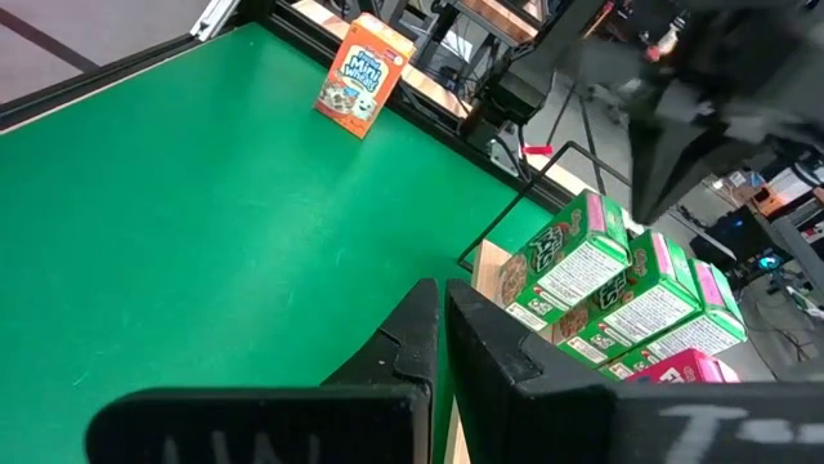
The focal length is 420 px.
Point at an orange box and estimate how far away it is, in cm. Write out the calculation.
Pixel: (376, 50)
Edges: (334, 119), (389, 27)
Size in pixels = sqrt((389 - 334)**2 + (119 - 27)**2) = 107 px
Actual size ~ 12.5 cm
Depth = focal length * actual size / size in pixels = 420 * 12.5 / 107 = 49.1 cm
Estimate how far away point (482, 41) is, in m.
2.942
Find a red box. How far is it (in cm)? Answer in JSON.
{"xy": [690, 366], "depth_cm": 26.8}
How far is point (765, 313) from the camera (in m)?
2.999
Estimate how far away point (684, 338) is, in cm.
33.9
